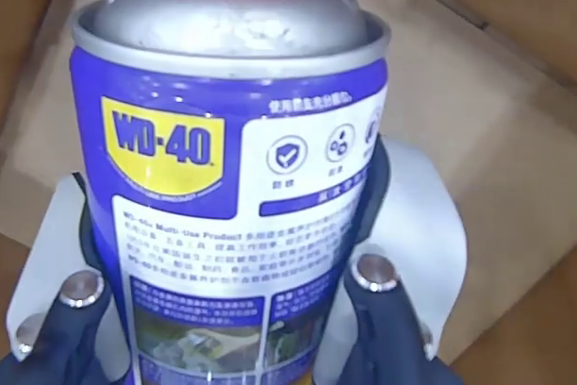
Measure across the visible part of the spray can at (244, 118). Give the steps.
Physical size: about 5.5 cm
Edge pixels: (76, 111), (377, 124)
Size in pixels = sqrt((377 - 76)^2 + (124 - 111)^2) = 301 px
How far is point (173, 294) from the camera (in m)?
0.087
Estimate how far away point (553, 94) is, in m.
0.201
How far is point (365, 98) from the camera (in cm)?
7.8
